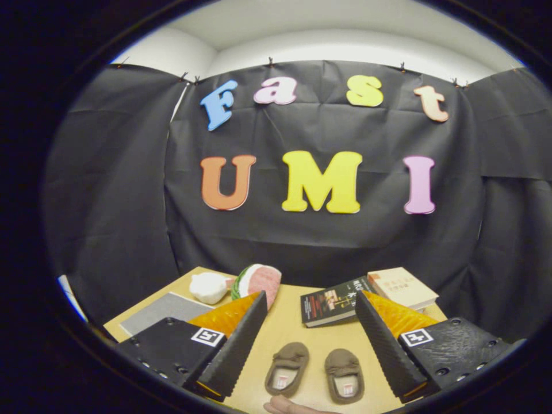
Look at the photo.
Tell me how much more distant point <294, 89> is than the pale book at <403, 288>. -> 40.8cm
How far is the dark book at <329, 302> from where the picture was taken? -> 49.9cm
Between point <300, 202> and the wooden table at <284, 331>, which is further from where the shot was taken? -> point <300, 202>
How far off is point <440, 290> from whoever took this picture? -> 60.4cm
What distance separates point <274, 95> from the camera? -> 84.7cm
